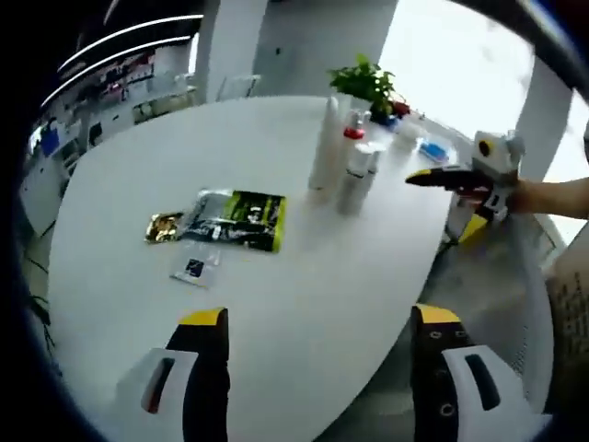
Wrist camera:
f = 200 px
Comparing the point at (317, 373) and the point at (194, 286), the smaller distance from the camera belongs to the point at (317, 373).
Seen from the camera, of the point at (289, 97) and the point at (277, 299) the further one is the point at (289, 97).
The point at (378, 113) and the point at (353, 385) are 47.0 in apart.
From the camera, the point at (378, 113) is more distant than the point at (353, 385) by 31.5 in.
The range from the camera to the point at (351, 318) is 8.3 in.
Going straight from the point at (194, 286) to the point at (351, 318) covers 7.5 in.
